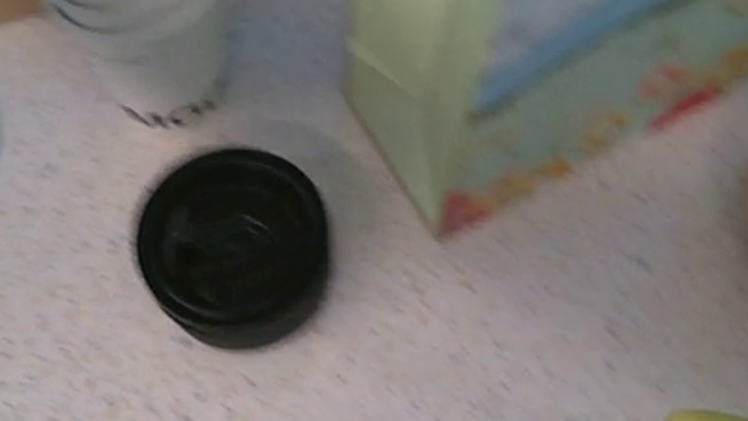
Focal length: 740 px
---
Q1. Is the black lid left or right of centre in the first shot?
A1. left

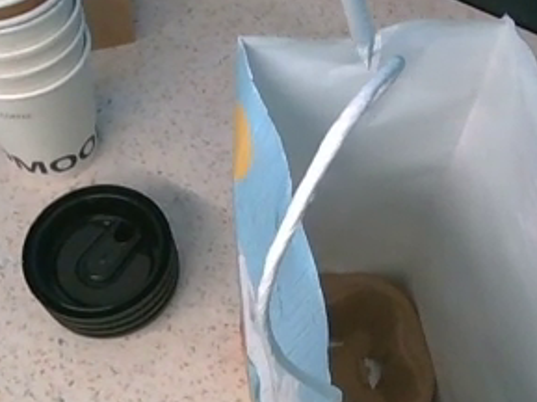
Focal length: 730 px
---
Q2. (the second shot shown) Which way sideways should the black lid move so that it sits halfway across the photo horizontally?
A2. right

